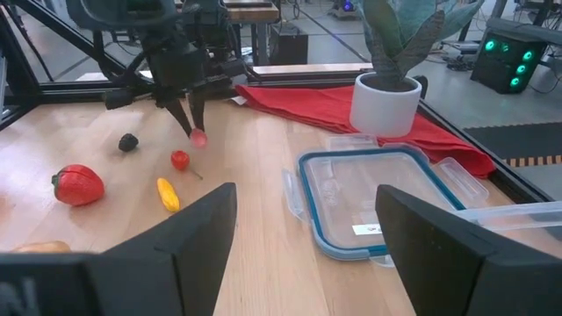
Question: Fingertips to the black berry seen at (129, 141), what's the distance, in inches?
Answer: about 15.2 inches

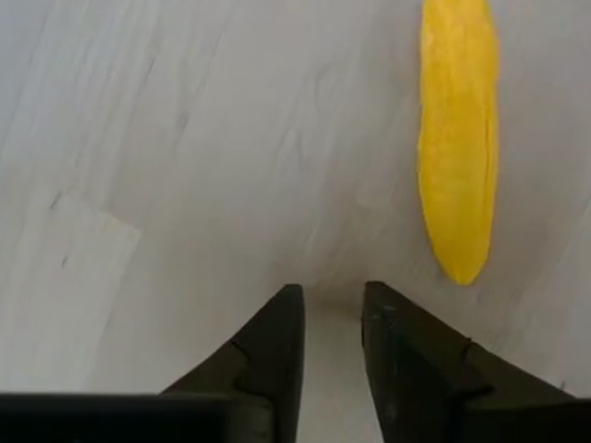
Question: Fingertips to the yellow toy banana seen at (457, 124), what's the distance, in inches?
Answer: about 2.0 inches

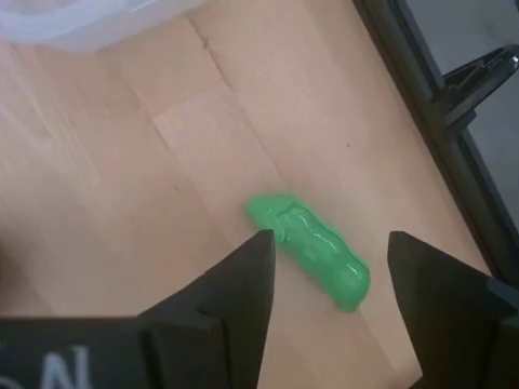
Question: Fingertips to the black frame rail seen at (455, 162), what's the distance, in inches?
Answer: about 6.1 inches

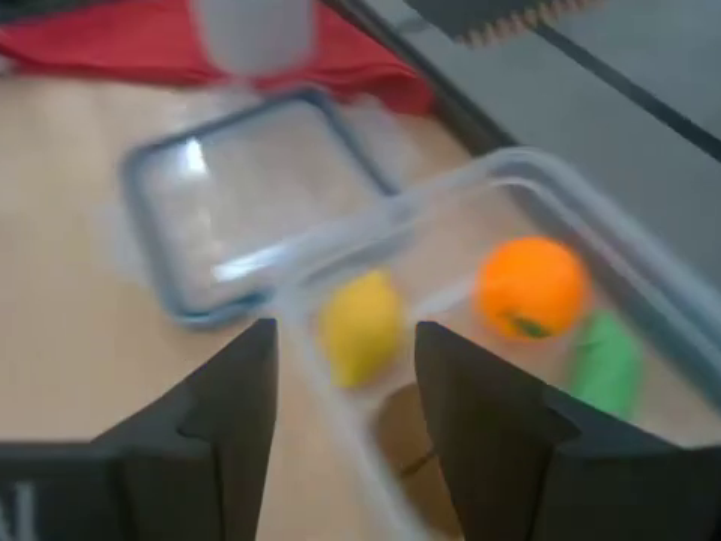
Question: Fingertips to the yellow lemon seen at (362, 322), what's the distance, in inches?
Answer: about 5.4 inches

